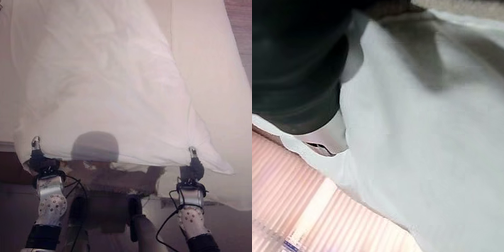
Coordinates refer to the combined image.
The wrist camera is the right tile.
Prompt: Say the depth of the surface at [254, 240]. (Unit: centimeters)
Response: 141.3 cm

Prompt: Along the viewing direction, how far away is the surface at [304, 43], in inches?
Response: 2.9 in

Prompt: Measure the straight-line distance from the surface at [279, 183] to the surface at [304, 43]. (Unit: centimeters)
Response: 171.0 cm

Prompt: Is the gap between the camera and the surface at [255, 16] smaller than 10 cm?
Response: yes

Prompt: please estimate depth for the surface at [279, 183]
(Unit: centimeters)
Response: 157.2 cm

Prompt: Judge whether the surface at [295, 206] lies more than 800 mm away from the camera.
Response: yes

